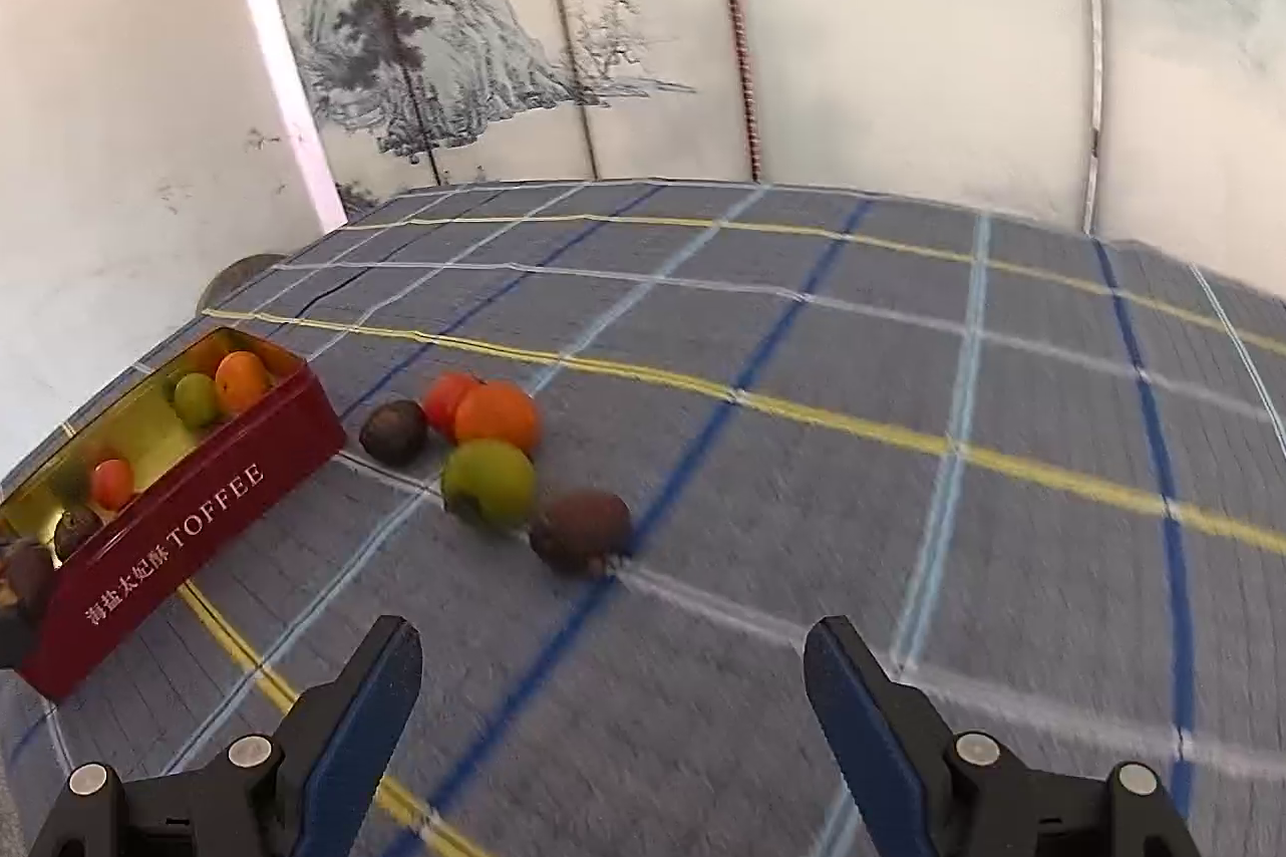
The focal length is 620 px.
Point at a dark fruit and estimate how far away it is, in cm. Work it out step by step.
Position in the image: (579, 530)
Endpoints: (529, 532), (631, 532)
Size in the image = 631 - 529 = 102 px
Real size ≈ 3.5 cm
Distance = focal length * real size / size in the image = 620 * 3.5 / 102 = 21.3 cm
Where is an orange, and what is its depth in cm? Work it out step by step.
Position in the image: (496, 411)
Endpoints: (458, 409), (539, 422)
Size in the image = sqrt((539 - 458)^2 + (422 - 409)^2) = 82 px
Real size ≈ 3.6 cm
Distance = focal length * real size / size in the image = 620 * 3.6 / 82 = 27.2 cm
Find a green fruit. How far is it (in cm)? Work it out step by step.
Position in the image: (491, 480)
Endpoints: (443, 470), (534, 493)
Size in the image = sqrt((534 - 443)^2 + (493 - 470)^2) = 94 px
Real size ≈ 3.6 cm
Distance = focal length * real size / size in the image = 620 * 3.6 / 94 = 23.7 cm
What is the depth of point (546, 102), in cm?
115.2
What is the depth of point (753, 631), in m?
0.188
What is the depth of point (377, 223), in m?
0.695
